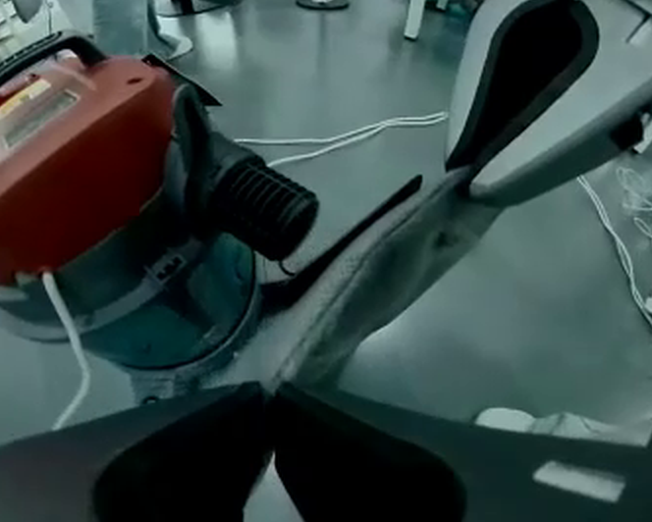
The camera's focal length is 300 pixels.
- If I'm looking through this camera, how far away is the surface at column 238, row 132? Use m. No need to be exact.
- 0.75m
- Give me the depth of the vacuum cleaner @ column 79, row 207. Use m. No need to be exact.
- 0.13m
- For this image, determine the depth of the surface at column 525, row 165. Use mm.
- 100mm
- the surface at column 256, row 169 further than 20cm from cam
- no
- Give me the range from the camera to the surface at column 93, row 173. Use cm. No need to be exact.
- 13cm
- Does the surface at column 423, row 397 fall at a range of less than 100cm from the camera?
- yes
